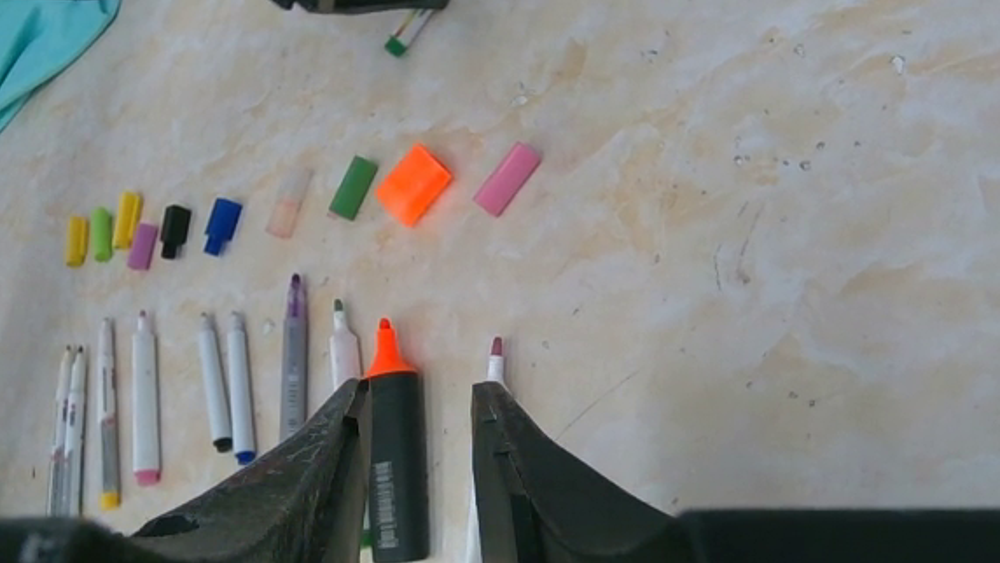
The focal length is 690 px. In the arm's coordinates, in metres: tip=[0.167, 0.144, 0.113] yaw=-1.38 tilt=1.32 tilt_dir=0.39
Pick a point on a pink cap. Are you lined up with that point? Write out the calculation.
Pink cap: pixel (506, 179)
Going straight down, the gripper lands at: (618, 463)
Offset right in the image ≈ -0.031 m
Offset up in the image ≈ 0.117 m
Image right, in the arm's axes = (cos(yaw), sin(yaw)) = (cos(-1.38), sin(-1.38)) = (0.190, -0.982)
Image up, in the arm's axes = (-sin(yaw), cos(yaw)) = (0.982, 0.190)
Move = offset right * image right + offset up * image up = -0.031 * (0.190, -0.982) + 0.117 * (0.982, 0.190) = (0.109, 0.053) m
New position = tip + move = (0.167, 0.144) + (0.109, 0.053) = (0.276, 0.197) m
Distance to move = sqrt(0.109^2 + 0.053^2) = 0.121 m
Lined up (within 0.02 m)? 0.121 >= 0.02, so no
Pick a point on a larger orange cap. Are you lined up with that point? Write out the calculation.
Larger orange cap: pixel (413, 184)
Going straight down, the gripper lands at: (618, 463)
Offset right in the image ≈ -0.076 m
Offset up in the image ≈ 0.128 m
Image right, in the arm's axes = (cos(yaw), sin(yaw)) = (cos(-1.38), sin(-1.38)) = (0.190, -0.982)
Image up, in the arm's axes = (-sin(yaw), cos(yaw)) = (0.982, 0.190)
Move = offset right * image right + offset up * image up = -0.076 * (0.190, -0.982) + 0.128 * (0.982, 0.190) = (0.111, 0.099) m
New position = tip + move = (0.167, 0.144) + (0.111, 0.099) = (0.278, 0.243) m
Distance to move = sqrt(0.111^2 + 0.099^2) = 0.149 m
Lined up (within 0.02 m)? 0.149 >= 0.02, so no
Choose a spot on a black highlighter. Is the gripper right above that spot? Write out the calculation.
Black highlighter: pixel (395, 485)
Going straight down, the gripper lands at: (618, 463)
Offset right in the image ≈ -0.086 m
Offset up in the image ≈ -0.002 m
Image right, in the arm's axes = (cos(yaw), sin(yaw)) = (cos(-1.38), sin(-1.38)) = (0.190, -0.982)
Image up, in the arm's axes = (-sin(yaw), cos(yaw)) = (0.982, 0.190)
Move = offset right * image right + offset up * image up = -0.086 * (0.190, -0.982) + (-0.002) * (0.982, 0.190) = (-0.018, 0.084) m
New position = tip + move = (0.167, 0.144) + (-0.018, 0.084) = (0.149, 0.228) m
Distance to move = sqrt((-0.018)^2 + 0.084^2) = 0.086 m
Lined up (within 0.02 m)? 0.086 >= 0.02, so no
